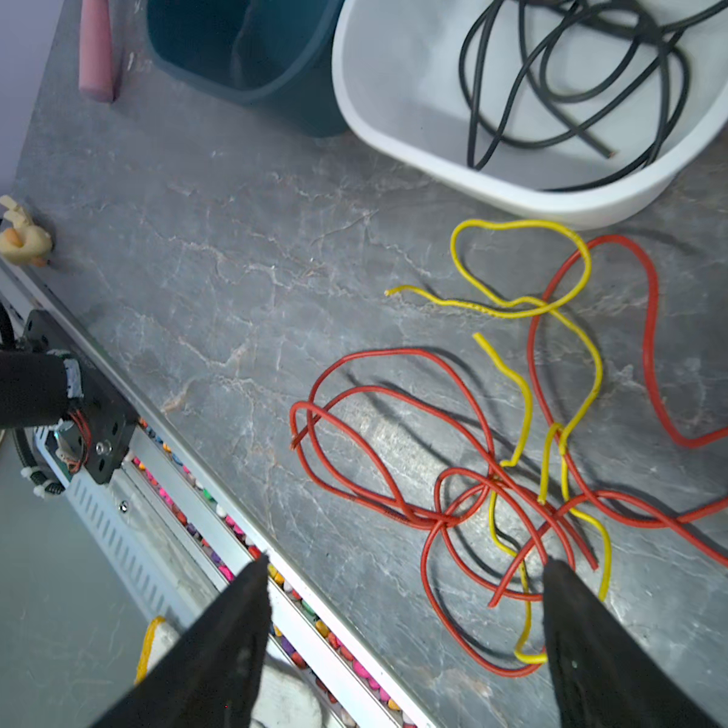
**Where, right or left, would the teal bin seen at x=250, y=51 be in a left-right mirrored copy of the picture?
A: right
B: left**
A: right

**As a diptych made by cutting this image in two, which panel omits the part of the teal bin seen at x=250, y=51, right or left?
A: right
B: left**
A: right

